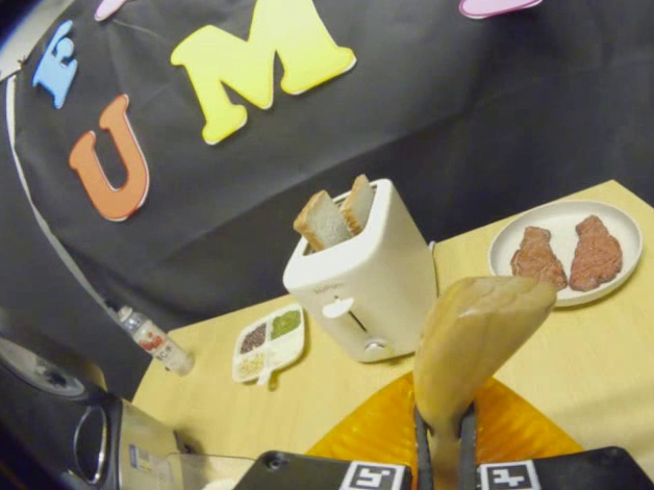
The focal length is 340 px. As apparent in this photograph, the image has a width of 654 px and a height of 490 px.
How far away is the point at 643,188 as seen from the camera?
1.489 feet

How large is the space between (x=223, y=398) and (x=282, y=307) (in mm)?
235

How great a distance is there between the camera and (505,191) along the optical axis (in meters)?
0.560

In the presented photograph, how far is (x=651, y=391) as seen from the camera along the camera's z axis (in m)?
0.148

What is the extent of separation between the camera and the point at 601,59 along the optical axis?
0.365 m

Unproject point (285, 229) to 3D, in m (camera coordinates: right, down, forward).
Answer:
(-0.090, -0.037, 0.715)

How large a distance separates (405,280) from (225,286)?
0.613 metres

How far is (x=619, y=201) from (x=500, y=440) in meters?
0.477

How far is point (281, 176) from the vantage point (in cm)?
66.1

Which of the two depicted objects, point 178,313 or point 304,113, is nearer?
point 304,113

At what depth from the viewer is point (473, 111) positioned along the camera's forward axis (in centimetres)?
50.5

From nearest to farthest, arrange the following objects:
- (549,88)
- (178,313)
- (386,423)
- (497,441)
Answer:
(497,441) < (386,423) < (549,88) < (178,313)

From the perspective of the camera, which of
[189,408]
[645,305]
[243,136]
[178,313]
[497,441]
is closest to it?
[497,441]

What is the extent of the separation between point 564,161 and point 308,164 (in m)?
0.496

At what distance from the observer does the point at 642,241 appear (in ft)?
0.797

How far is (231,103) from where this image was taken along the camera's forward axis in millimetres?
618

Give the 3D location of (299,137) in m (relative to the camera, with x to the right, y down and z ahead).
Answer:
(-0.063, -0.228, 0.615)

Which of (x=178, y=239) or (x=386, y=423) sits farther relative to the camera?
(x=178, y=239)

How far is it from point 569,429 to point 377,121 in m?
0.584

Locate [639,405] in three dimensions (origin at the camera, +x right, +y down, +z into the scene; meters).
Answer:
(0.232, 0.156, 0.148)

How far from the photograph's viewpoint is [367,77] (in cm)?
52.8

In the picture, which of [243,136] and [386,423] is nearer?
[386,423]

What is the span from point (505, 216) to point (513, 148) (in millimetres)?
158
